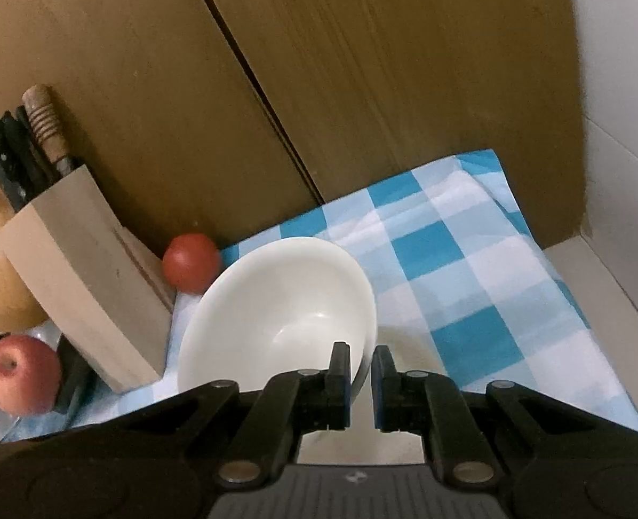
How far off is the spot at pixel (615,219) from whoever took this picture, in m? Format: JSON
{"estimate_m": 0.442}
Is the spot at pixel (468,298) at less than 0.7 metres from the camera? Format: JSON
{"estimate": true}
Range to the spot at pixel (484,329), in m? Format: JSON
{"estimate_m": 0.272}
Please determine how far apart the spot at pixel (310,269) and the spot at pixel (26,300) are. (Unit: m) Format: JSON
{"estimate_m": 0.332}
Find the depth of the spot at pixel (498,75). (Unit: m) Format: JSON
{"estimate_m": 0.368}
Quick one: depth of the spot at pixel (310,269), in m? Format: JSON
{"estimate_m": 0.188}
